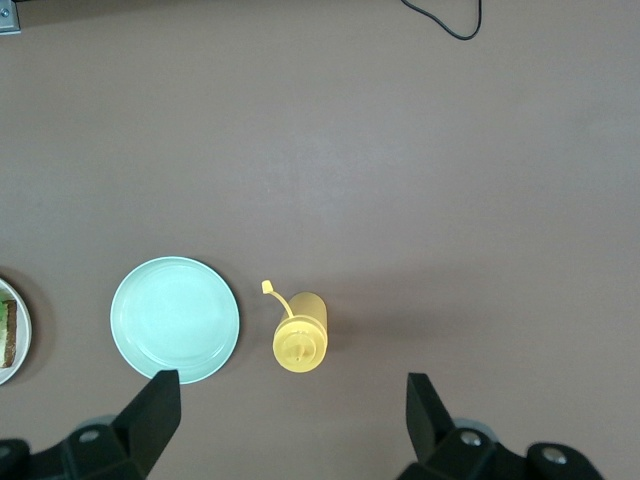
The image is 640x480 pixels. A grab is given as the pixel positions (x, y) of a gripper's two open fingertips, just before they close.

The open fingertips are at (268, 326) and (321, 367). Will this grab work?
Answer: Yes

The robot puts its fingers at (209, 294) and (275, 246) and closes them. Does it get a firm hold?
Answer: No

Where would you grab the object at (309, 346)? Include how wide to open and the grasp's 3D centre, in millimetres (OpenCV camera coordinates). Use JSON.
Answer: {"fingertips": [[269, 357], [330, 315]], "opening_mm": 90, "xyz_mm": [-27, 114, 462]}

